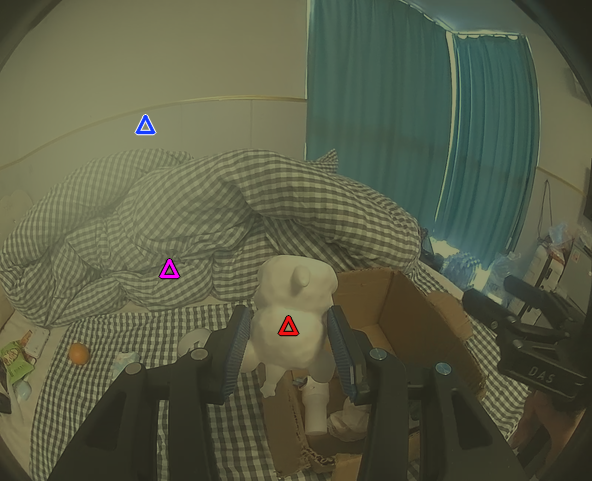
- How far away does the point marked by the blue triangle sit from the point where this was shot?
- 943 mm.
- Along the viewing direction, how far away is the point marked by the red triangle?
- 107 mm.
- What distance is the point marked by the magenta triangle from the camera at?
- 499 mm.
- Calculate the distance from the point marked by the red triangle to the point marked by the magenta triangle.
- 485 mm.
